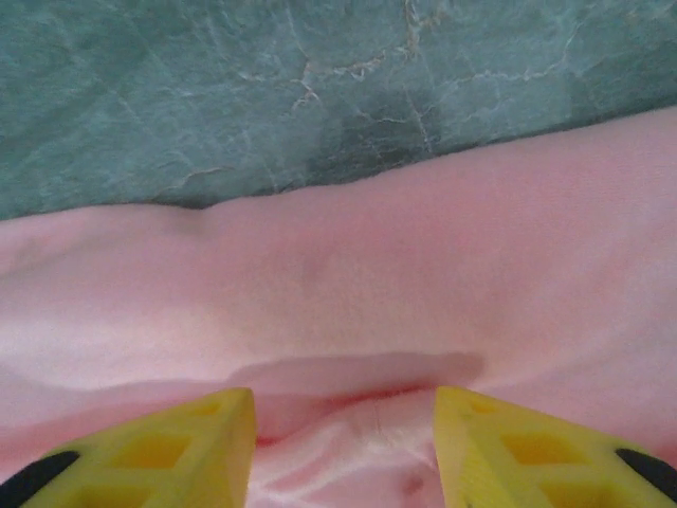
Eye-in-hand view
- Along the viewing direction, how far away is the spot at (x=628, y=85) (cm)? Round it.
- 11 centimeters
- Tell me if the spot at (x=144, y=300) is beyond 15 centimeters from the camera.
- no
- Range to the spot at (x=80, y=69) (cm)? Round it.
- 12 centimeters
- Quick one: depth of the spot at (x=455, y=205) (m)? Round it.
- 0.10 meters
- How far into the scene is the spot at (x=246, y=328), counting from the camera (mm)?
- 102 millimeters
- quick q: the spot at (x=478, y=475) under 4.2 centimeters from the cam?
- no
